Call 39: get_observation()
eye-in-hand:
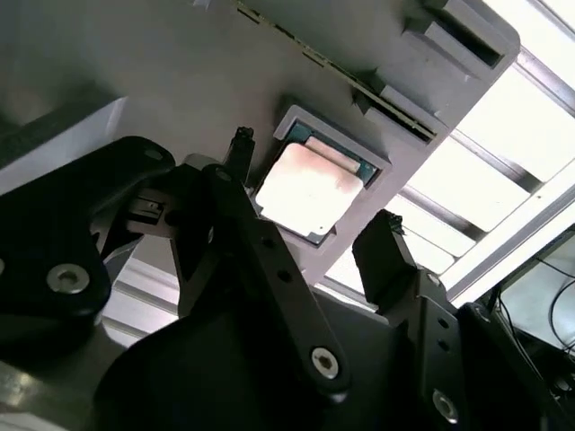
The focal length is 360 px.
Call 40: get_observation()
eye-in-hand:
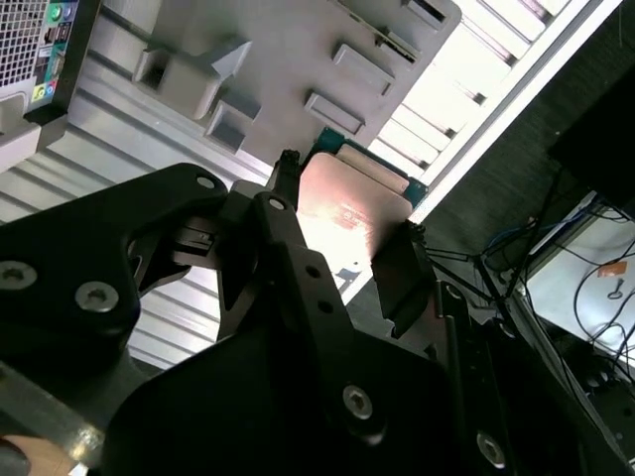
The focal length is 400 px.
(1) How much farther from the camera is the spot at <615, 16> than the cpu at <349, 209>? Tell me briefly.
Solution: Roughly 905 millimeters farther from the camera.
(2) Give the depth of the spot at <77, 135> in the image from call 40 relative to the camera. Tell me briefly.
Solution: The depth is 395 millimeters.
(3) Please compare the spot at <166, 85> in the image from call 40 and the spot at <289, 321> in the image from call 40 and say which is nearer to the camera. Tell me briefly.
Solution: The spot at <289, 321> in the image from call 40 is nearer the lens.
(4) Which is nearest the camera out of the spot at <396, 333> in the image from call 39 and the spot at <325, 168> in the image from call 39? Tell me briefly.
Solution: The spot at <396, 333> in the image from call 39 is closer to the camera.
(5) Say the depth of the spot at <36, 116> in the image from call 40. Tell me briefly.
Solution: Close to 336 millimeters.
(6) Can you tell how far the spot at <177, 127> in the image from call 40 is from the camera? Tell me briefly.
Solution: The camera is 388 millimeters from the spot at <177, 127> in the image from call 40.
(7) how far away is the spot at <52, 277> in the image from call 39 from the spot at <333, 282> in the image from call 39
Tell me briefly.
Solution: My estimate is 192 millimeters.
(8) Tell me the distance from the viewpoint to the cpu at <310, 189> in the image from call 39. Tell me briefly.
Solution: 174 millimeters.
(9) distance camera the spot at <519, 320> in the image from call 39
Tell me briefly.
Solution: It's 1271 millimeters away.
